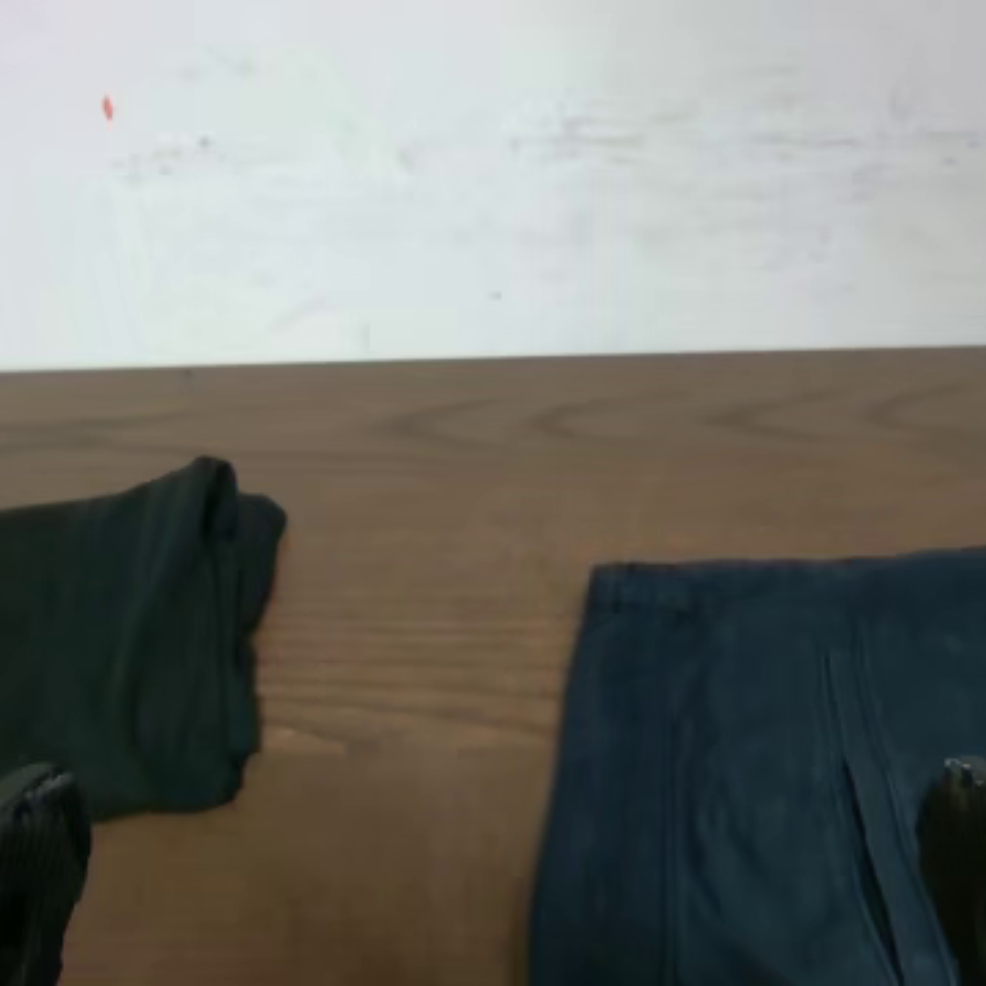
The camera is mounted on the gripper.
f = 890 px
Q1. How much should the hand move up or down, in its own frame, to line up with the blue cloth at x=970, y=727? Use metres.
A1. 0.142 m down.

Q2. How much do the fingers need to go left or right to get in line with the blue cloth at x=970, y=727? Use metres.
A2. 0.166 m to the right.

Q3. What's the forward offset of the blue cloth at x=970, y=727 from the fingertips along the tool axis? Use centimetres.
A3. 17.8 cm.

